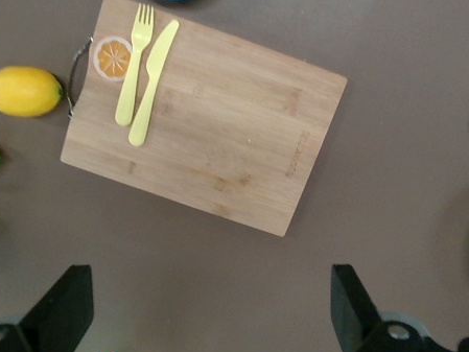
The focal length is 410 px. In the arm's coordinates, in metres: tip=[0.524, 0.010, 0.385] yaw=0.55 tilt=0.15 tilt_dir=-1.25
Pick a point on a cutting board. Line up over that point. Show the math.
Cutting board: pixel (242, 113)
Going straight down, the gripper lands at: (239, 101)
Error right in the image ≈ 0.003 m
Error up in the image ≈ -0.016 m
Image right, in the arm's axes = (cos(yaw), sin(yaw)) = (cos(0.55), sin(0.55)) = (0.853, 0.523)
Image up, in the arm's axes = (-sin(yaw), cos(yaw)) = (-0.523, 0.853)
Move = error right · image right + error up · image up = 0.003 · (0.853, 0.523) + (-0.016) · (-0.523, 0.853) = (0.011, -0.012) m
Target = tip + move = (0.524, 0.010) + (0.011, -0.012) = (0.535, -0.002) m
Distance to move = √(0.011² + (-0.012)²) = 0.016 m
Lined up before the move (within 0.02 m)? 0.016 < 0.02, so yes
